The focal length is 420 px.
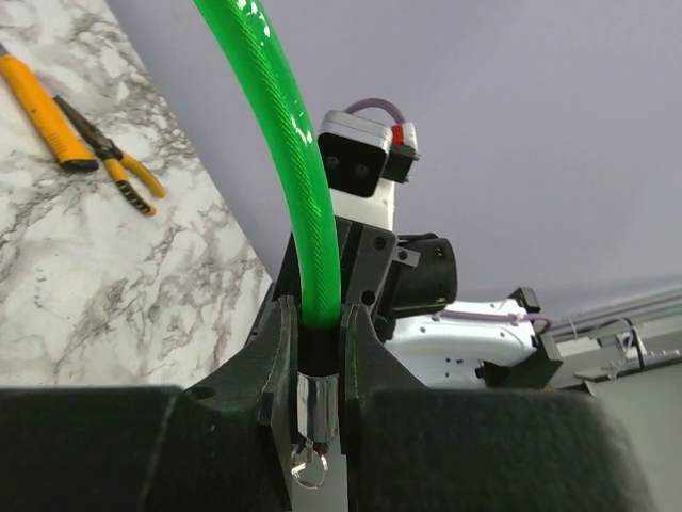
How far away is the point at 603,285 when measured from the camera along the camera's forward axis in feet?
2.631

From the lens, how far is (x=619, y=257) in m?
0.769

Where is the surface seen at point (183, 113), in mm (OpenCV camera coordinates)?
(-270, -247, 696)

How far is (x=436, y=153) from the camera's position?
0.702m

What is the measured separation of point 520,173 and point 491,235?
123 mm

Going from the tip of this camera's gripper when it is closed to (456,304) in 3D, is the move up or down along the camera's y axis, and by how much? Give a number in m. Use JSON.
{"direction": "down", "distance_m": 0.026}

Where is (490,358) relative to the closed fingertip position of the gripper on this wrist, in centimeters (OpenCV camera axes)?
(16.6, 8.7, 30.4)

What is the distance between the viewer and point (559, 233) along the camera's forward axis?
755 millimetres

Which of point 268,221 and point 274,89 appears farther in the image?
point 268,221

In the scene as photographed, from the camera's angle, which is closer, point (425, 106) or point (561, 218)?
point (425, 106)

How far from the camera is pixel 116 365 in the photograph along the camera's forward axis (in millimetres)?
432

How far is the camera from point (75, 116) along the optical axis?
0.466 meters

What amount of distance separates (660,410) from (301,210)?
3.345m

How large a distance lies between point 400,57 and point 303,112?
1.999 feet

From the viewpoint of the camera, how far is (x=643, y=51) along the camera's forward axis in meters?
0.593

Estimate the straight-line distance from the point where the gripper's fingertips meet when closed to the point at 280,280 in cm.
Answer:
10.6

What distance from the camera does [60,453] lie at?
0.101 ft

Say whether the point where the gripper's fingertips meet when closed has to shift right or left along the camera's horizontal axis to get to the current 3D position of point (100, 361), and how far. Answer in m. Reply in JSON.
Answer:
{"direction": "left", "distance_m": 0.239}

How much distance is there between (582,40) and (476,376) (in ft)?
1.635

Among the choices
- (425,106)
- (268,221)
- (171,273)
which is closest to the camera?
(171,273)

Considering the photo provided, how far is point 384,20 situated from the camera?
0.609 metres

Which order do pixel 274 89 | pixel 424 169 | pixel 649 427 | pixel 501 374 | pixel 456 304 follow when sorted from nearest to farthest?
pixel 274 89 → pixel 456 304 → pixel 501 374 → pixel 424 169 → pixel 649 427

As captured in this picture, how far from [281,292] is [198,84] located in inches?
21.96

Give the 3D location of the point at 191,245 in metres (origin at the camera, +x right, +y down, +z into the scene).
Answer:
(-0.226, -0.023, 0.615)

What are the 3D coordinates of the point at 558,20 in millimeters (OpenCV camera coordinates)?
(303, -339, 584)

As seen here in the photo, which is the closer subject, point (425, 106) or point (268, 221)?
point (425, 106)

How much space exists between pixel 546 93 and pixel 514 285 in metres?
0.355
